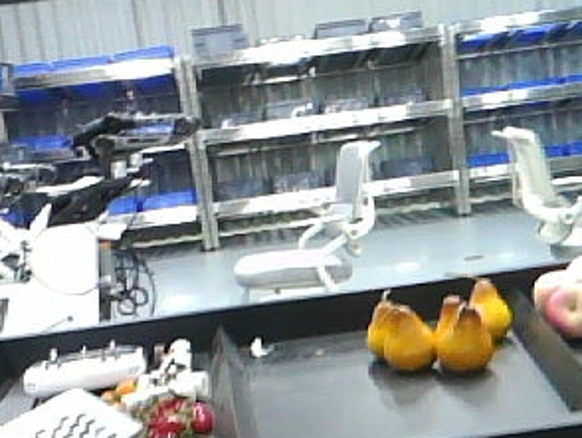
In the real scene, pixel column 466, row 316 and pixel column 117, row 367 are separated by 0.48 meters, point to point.
Pixel column 424, row 385 is at a depth of 1.26 meters.
Pixel column 341, row 294 has a depth from the camera of 1.56 meters.
In the real scene, pixel column 341, row 294 and pixel column 299, row 369 are separated by 0.20 meters, point to point.
A straight line from pixel column 424, row 385 to pixel column 517, row 343 would be 0.21 meters long.
Seen from the camera, pixel column 117, row 367 lies at a depth of 1.36 meters.
Looking through the camera, pixel column 517, row 343 is about 1.39 meters away.
